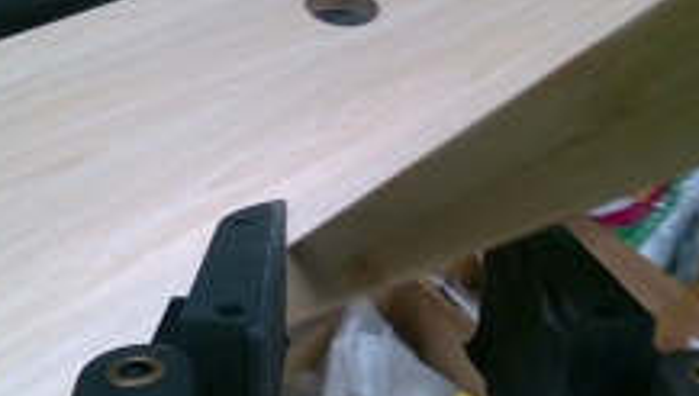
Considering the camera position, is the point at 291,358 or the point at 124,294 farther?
the point at 124,294

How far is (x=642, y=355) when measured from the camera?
0.07 metres

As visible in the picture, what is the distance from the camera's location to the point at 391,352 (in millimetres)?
209

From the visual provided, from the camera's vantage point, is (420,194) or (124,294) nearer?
(420,194)

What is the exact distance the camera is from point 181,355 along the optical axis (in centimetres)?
7.1

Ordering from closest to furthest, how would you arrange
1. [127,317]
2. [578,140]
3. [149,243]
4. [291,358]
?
[578,140]
[291,358]
[127,317]
[149,243]

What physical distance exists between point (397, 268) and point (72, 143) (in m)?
0.31

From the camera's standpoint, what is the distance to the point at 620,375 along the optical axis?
7.3cm

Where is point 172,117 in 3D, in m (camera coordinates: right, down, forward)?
(-0.096, -0.043, 0.377)

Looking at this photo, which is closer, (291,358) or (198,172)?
(291,358)

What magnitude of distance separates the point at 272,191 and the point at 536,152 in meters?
0.29

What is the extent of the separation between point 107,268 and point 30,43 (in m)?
0.18

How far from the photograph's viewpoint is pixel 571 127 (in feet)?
0.20

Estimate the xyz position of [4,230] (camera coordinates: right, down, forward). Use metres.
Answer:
(-0.156, 0.015, 0.311)

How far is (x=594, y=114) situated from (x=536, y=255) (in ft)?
0.10

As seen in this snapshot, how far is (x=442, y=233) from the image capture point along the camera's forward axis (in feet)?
0.26

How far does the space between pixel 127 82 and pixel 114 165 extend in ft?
0.22

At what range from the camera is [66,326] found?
281 millimetres

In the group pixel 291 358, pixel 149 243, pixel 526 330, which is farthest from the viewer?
pixel 149 243

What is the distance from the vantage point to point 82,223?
1.048 ft

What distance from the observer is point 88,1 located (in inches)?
60.14

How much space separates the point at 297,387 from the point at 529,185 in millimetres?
156

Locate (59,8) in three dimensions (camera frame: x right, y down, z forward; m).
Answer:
(-0.622, -0.407, 1.496)
